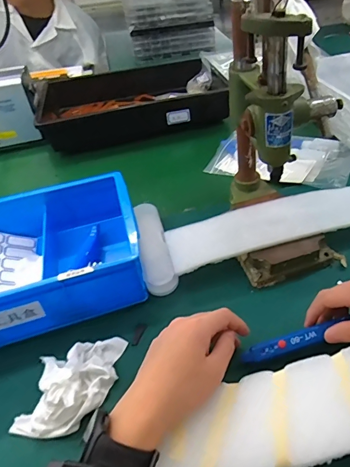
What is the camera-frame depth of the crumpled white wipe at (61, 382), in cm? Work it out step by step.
Opposite edges: (9, 433), (127, 342)
Physical size parallel to the image plane ≈ 16.2 cm
Size in the image = √((127 − 9)² + (433 − 342)²) = 149 px
Focal length ≈ 380 px
Depth = focal length × physical size / size in the image = 380 × 16.2 / 149 = 41.3 cm
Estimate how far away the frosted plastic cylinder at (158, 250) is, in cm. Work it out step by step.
Opposite edges: (138, 205), (166, 295)
Physical size parallel to the image plane ≈ 14.6 cm
Size in the image = √((166 − 138)² + (295 − 205)²) = 94 px
Depth = focal length × physical size / size in the image = 380 × 14.6 / 94 = 59.0 cm
